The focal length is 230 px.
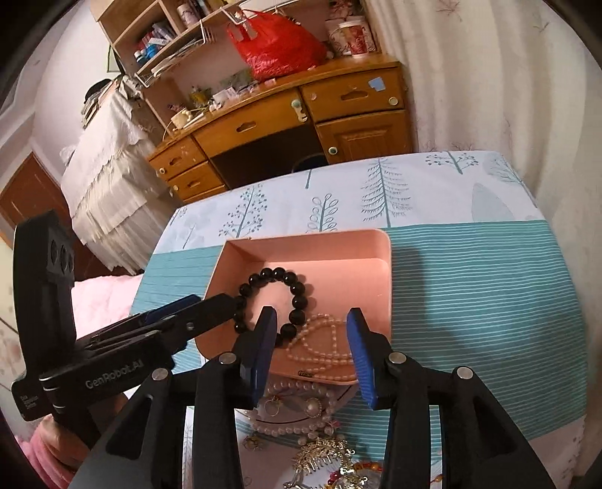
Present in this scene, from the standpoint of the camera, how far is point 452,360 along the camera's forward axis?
0.491 ft

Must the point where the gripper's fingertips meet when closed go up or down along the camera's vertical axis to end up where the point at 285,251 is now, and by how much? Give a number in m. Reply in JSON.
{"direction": "up", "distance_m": 0.044}

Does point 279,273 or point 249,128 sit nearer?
point 279,273

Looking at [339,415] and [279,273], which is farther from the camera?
[279,273]

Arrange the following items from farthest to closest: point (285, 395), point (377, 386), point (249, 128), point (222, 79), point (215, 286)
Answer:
1. point (222, 79)
2. point (249, 128)
3. point (215, 286)
4. point (285, 395)
5. point (377, 386)

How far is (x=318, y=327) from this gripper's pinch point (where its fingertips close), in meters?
0.081

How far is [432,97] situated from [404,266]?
0.447 m

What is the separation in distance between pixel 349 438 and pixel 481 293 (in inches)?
6.71

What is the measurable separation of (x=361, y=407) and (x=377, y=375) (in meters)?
0.118

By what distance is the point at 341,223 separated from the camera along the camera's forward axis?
0.272 m

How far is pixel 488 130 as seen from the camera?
0.281 m

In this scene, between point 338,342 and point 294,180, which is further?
point 294,180

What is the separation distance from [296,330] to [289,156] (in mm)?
857

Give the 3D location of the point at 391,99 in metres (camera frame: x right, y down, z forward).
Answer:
(0.273, -0.534, 0.610)

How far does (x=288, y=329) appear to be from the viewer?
0.671 ft

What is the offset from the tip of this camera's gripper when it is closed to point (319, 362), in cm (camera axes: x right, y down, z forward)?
(0.7, 5.4, 5.8)

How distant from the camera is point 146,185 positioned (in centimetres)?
98.4

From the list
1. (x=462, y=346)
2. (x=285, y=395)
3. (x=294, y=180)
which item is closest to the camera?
(x=462, y=346)

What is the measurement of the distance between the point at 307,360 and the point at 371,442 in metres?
0.095

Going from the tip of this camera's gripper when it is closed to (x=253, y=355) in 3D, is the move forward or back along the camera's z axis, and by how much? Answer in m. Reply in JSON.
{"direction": "back", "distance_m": 0.051}

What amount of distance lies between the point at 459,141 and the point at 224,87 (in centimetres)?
130.2

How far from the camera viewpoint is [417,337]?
6.80 inches

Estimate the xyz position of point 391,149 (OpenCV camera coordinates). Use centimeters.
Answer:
(31.1, -41.4, 77.3)

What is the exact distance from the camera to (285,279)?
23.8 centimetres

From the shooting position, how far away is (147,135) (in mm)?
907

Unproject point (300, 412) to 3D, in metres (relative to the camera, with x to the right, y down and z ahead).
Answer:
(-0.008, 0.134, 0.169)

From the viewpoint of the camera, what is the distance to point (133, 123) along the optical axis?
2.639ft
